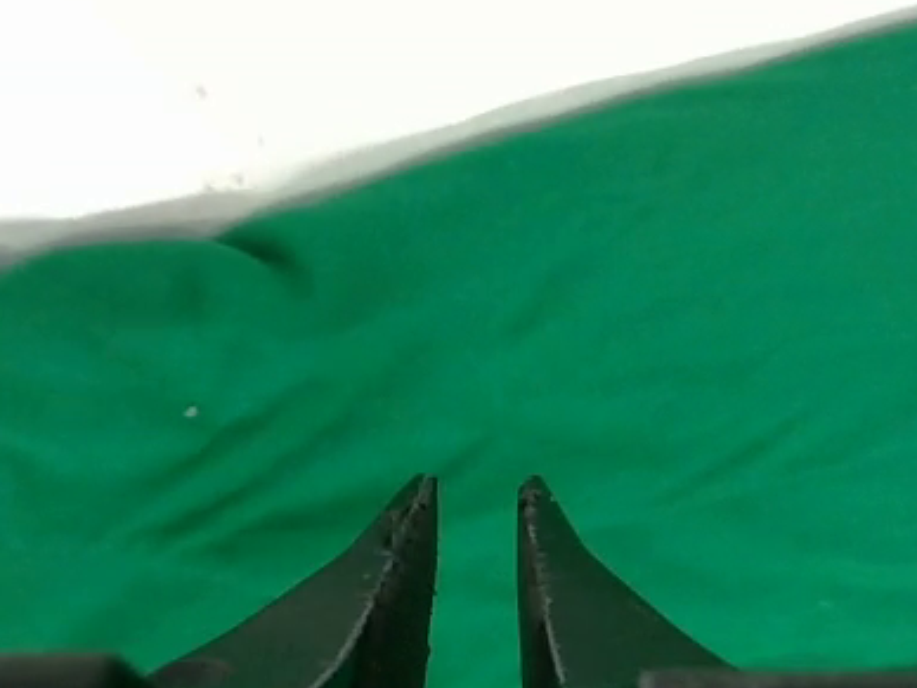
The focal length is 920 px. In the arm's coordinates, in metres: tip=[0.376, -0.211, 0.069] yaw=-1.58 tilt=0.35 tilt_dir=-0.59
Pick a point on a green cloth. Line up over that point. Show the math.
Green cloth: at (863, 332)
Where the gripper would land: (422, 356)
Error right in the picture ≈ 0.106 m
Error up in the picture ≈ -0.004 m
Picture right, in the arm's axes = (cos(yaw), sin(yaw)) = (cos(-1.58), sin(-1.58)) = (-0.009, -1.000)
Picture up, in the arm's axes = (-sin(yaw), cos(yaw)) = (1.000, -0.009)
Move = error right × picture right + error up × picture up = 0.106 × (-0.009, -1.000) + (-0.004) × (1.000, -0.009) = (-0.005, -0.106) m
Target = tip + move = (0.376, -0.211) + (-0.005, -0.106) = (0.371, -0.317) m
Length of the move = √((-0.005)² + (-0.106)²) = 0.106 m
Lined up already (within 0.02 m)? 0.106 ≥ 0.02, so no
